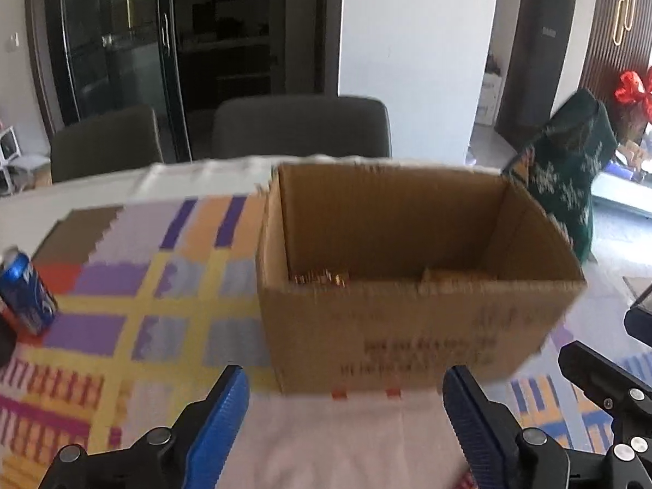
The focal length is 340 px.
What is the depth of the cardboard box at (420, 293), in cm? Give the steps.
Physical size ≈ 19.7 cm
Edges: (420, 167), (420, 387)
Size in the image = 387 − 167 = 220 px
Depth = focal length × physical size ÷ size in the image = 340 × 19.7 ÷ 220 = 30.4 cm
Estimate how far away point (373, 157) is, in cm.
65.4
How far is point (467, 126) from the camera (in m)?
1.30
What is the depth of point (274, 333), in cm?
21.2
